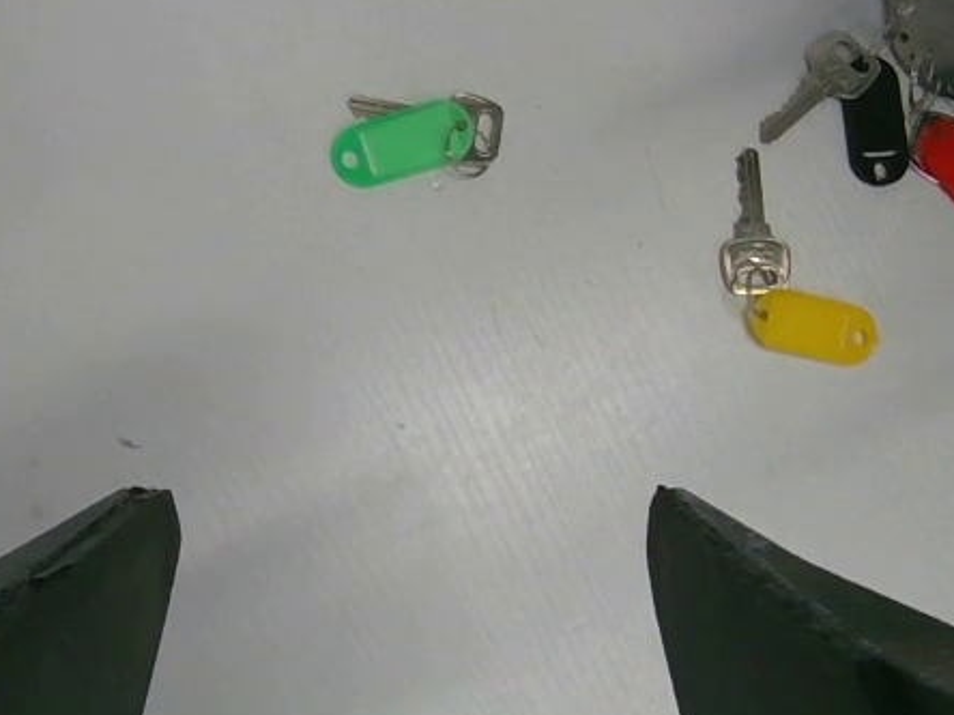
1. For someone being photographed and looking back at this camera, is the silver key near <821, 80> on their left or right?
left
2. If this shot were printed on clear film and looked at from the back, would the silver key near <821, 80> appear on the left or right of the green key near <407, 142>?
left
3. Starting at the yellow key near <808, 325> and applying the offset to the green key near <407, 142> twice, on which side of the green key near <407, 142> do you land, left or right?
left
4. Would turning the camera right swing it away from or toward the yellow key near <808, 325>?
toward
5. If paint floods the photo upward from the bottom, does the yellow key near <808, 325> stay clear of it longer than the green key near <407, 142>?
no
